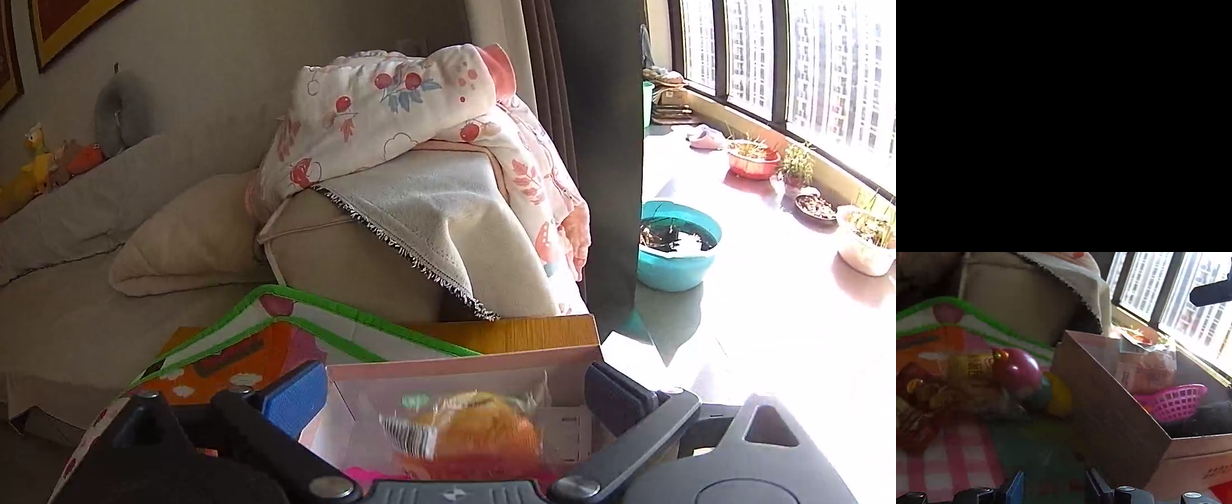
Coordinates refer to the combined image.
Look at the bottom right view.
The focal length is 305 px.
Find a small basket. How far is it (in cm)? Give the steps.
Position in the image: (1174, 400)
Edges: (1169, 388), (1176, 421)
Apparent span = sqrt((1176 - 1169)^2 + (421 - 388)^2) = 34 px
Physical span: about 3.5 cm
Distance = focal length * physical span / apparent span = 305 * 3.5 / 34 = 31.4 cm
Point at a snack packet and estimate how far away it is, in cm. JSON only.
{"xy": [905, 406], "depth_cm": 22.4}
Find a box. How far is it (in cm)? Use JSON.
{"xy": [1133, 434], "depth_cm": 21.4}
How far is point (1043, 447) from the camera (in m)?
0.255
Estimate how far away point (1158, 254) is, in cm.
261.2
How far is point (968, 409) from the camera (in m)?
0.244
